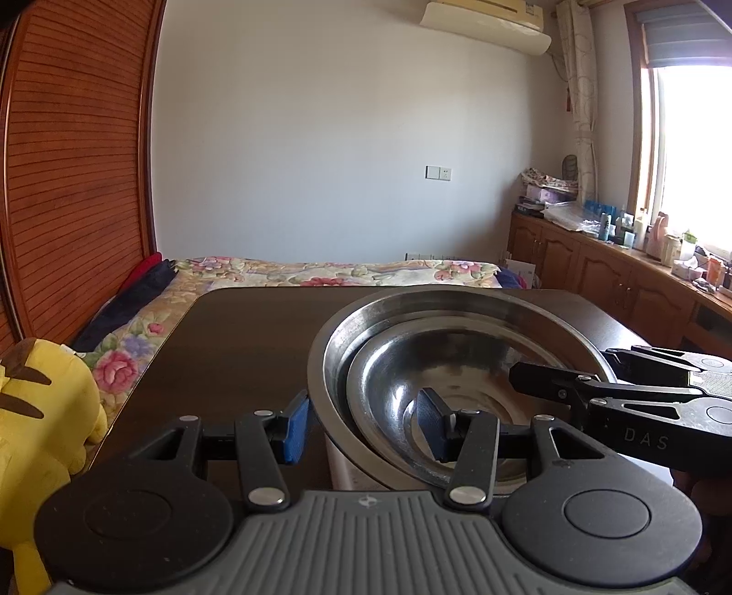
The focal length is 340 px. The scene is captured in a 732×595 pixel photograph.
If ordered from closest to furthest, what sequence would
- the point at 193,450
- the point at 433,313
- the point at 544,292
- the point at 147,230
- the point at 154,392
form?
the point at 193,450 < the point at 433,313 < the point at 154,392 < the point at 544,292 < the point at 147,230

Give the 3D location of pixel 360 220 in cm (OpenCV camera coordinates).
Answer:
(-6.0, -62.2, 211.6)

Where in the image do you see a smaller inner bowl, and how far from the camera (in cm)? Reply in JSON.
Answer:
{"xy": [458, 362], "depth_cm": 22.2}

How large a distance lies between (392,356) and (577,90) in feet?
7.93

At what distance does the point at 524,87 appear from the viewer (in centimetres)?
181.1

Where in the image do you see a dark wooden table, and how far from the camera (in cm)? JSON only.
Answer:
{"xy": [247, 339], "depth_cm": 37.6}

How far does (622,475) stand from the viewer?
0.185 feet

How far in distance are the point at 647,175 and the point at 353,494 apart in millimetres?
2248

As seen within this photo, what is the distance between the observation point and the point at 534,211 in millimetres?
1968

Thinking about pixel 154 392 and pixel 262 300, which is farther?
pixel 262 300

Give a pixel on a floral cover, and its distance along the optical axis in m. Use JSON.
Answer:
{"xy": [320, 270], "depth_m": 1.389}

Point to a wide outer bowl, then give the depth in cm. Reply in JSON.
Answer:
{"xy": [458, 305], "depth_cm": 23.1}

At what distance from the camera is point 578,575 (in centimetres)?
3.5

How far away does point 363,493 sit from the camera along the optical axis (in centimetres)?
6.2

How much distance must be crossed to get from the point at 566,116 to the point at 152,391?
2824 millimetres

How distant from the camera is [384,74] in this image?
1.72m

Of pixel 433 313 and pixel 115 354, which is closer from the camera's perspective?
pixel 433 313

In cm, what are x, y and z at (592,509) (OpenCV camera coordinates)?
(4.4, 3.8, 4.9)

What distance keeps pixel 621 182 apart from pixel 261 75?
7.468 feet

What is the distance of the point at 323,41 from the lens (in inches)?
61.92

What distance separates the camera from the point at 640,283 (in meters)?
1.15

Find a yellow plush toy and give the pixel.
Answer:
(41, 412)
